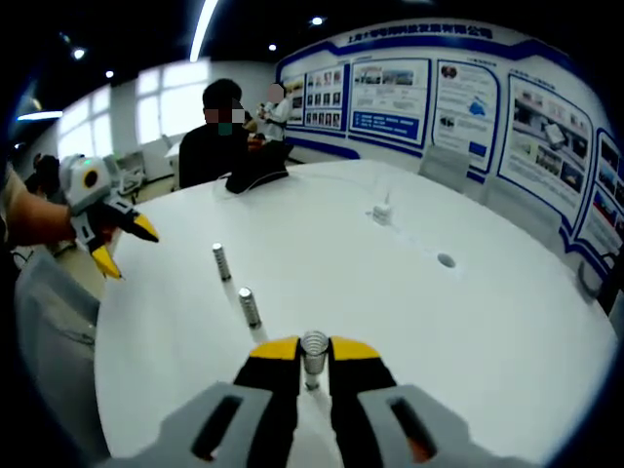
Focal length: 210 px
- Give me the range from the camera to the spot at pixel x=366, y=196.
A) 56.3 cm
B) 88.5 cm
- A)
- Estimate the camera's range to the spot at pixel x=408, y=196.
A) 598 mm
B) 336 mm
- A)
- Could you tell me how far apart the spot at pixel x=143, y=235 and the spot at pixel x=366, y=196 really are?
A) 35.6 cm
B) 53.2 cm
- B)
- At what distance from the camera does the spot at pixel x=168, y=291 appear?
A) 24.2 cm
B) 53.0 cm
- A)
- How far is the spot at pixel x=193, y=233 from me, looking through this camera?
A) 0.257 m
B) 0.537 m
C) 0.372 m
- C)
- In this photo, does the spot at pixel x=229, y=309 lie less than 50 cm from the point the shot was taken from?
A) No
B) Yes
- B)
